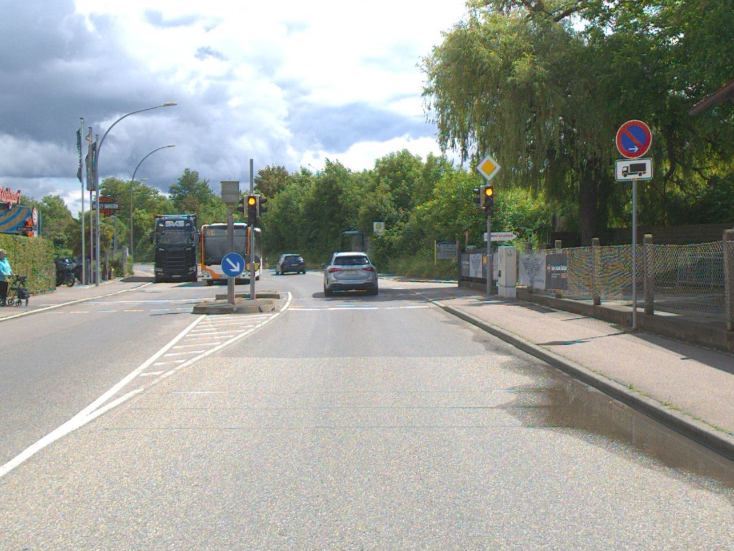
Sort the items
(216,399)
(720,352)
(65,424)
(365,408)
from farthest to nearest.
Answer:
(720,352) → (216,399) → (365,408) → (65,424)

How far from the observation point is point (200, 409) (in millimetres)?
8948

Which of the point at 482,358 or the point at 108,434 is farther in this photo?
the point at 482,358

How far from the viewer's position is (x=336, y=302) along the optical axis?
27986 millimetres

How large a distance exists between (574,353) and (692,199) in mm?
29075

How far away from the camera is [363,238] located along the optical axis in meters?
71.7

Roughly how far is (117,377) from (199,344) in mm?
4188

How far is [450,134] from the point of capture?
3475 centimetres

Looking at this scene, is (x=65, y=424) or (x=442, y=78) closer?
(x=65, y=424)

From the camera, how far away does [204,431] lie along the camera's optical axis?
26.0 feet

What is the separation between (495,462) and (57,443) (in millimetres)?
3423

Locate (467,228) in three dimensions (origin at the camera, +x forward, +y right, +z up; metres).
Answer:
(53.94, 5.92, 2.61)

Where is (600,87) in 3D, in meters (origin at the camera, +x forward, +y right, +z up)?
(31.39, 8.06, 6.17)

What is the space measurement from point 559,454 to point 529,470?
641mm

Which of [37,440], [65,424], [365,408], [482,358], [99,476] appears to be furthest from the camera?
[482,358]

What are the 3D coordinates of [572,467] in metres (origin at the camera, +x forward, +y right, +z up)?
(6.49, 1.45, -1.30)

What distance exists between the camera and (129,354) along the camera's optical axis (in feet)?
46.3

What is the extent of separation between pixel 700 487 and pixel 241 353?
9.02 meters

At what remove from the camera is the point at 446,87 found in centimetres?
3426

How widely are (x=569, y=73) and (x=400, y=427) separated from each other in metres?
26.3

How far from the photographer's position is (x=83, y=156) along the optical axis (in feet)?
156

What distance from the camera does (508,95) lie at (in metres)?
31.1

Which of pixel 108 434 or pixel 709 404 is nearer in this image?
pixel 108 434
